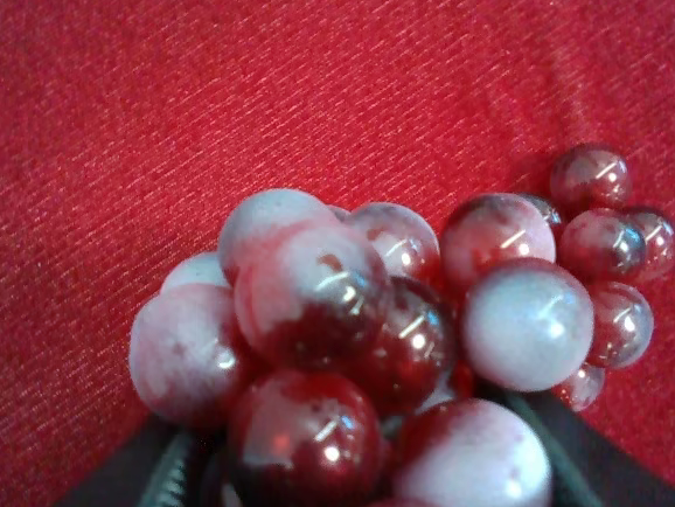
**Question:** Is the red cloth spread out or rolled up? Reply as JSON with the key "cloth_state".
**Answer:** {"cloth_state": "spread out"}

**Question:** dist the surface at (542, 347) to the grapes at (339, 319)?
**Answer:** Estimated: 2.7 centimeters.

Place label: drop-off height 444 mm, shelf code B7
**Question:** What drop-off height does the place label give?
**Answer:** The label gives a drop-off height of 444 mm.

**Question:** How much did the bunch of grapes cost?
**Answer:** Can't tell from a photo.

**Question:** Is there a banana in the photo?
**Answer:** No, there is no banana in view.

